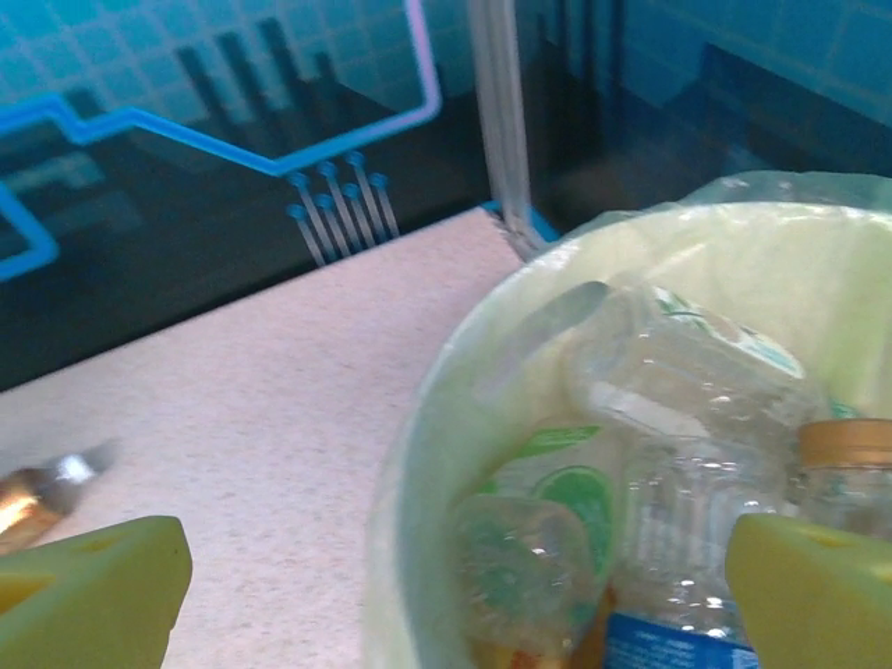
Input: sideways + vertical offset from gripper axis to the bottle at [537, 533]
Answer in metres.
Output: Right by 0.032 metres; down by 0.083 metres
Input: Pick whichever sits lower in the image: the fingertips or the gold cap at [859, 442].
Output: The fingertips
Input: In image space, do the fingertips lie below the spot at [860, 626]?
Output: No
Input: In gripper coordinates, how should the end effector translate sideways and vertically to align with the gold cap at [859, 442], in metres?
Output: Right by 0.155 metres; down by 0.054 metres
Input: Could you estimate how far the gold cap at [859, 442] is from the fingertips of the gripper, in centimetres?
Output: 19.2 centimetres
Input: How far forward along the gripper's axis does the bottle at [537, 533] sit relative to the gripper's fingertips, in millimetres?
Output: 83 millimetres
